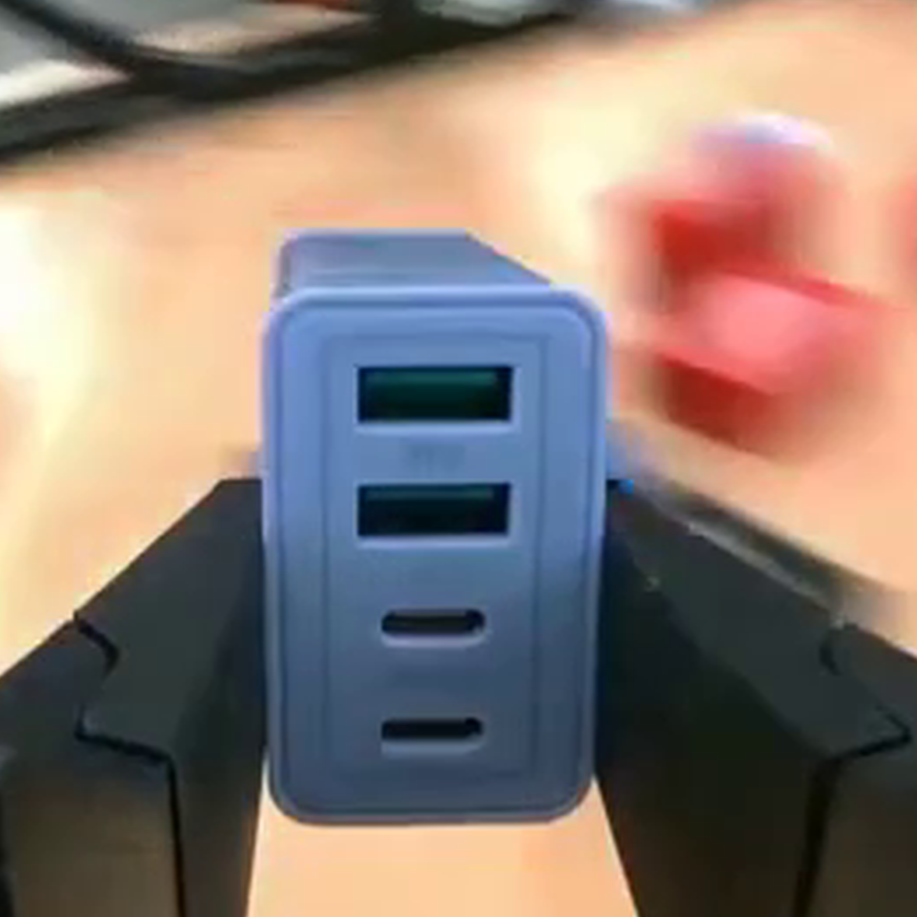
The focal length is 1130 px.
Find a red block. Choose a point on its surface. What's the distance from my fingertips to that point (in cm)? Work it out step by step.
Where the fingertips would meet: pixel (411, 528), depth ~ 10.9 cm
Red block: pixel (761, 348), depth ~ 32.8 cm
Ahead = object depth - fingertip depth = 32.8 - 10.9 = 21.9 cm
Right of the fingertips ~ 12.3 cm
Down from the fingertips ~ -1.5 cm
Distance = sqrt(ahead**2 + right**2 + down**2) = sqrt(21.9**2 + 12.3**2 + (-1.5)**2) = 25.2 cm
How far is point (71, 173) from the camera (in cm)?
67.0
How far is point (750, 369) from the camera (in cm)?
32.2
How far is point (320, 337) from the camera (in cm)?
8.6
